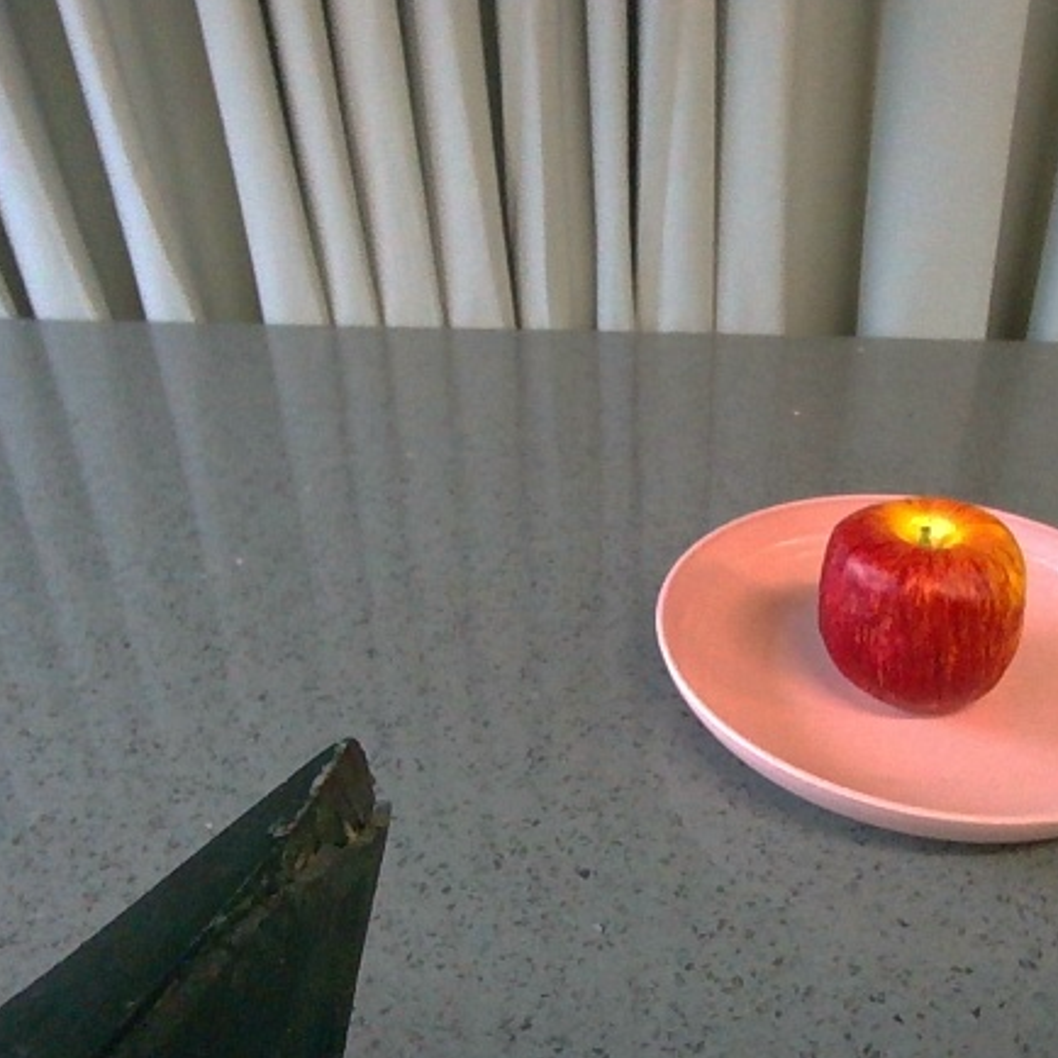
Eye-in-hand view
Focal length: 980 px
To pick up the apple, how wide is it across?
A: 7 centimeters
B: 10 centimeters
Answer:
A: 7 centimeters
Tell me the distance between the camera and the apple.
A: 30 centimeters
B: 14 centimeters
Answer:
A: 30 centimeters
